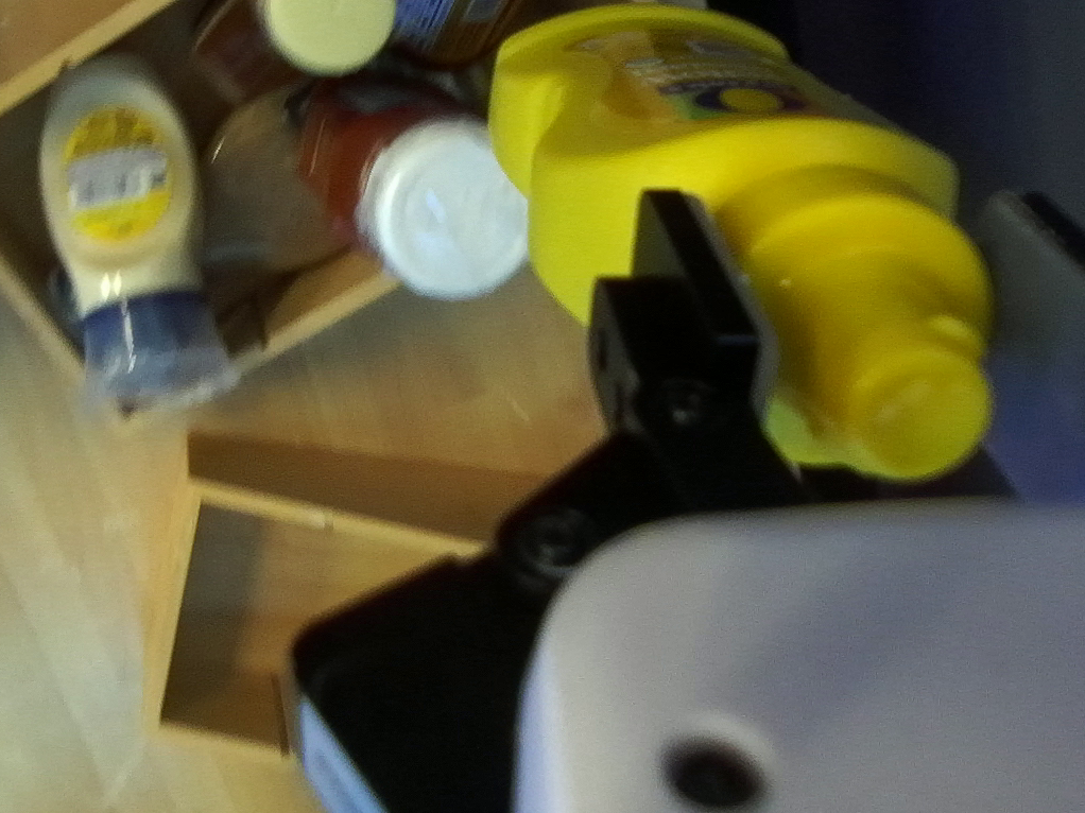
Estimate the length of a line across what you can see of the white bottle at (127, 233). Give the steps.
Physical size ~ 5.5 cm
Edges: (55, 247), (195, 221)
Size in the image = sqrt((195 - 55)**2 + (247 - 221)**2) = 142 px
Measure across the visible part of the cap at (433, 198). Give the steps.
Physical size ~ 5.4 cm
Edges: (400, 136), (484, 293)
Size in the image = sqrt((484 - 400)**2 + (293 - 136)**2) = 178 px
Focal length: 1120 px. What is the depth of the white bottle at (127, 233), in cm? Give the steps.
Depth = focal length * physical size / size in the image = 1120 * 5.5 / 142 = 43.4 cm
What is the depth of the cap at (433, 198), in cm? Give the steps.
Depth = focal length * physical size / size in the image = 1120 * 5.4 / 178 = 34.0 cm
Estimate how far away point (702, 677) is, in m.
0.069
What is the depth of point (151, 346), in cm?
42.0
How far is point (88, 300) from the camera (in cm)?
43.1
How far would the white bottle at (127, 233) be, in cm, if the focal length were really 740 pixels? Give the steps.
Depth = focal length * physical size / size in the image = 740 * 5.5 / 142 = 28.7 cm
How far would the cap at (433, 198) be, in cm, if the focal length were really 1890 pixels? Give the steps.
Depth = focal length * physical size / size in the image = 1890 * 5.4 / 178 = 57.3 cm
